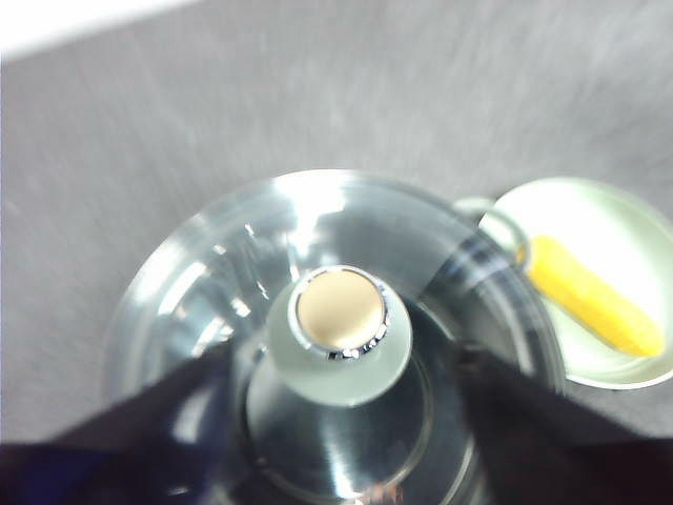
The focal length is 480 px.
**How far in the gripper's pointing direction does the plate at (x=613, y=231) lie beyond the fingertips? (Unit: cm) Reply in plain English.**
The fingertips would draw level with the plate at (x=613, y=231) after a forward move of 33.0 cm.

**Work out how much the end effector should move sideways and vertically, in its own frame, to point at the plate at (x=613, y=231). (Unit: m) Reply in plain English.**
Aligning the claw with the plate at (x=613, y=231) in gripper coordinates takes 0.262 m right and 0.072 m down.

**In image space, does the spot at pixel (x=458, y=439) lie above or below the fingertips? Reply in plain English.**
In the picture, the spot at pixel (x=458, y=439) is below the fingertips.

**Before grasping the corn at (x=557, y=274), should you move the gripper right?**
yes

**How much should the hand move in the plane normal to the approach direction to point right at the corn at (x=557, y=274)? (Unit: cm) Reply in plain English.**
To center the corn at (x=557, y=274) on the tool axis, the gripper moves 17.9 cm right and 8.5 cm down.

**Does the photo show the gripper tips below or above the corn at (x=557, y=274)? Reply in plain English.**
In the photo, the gripper tips are below the corn at (x=557, y=274).

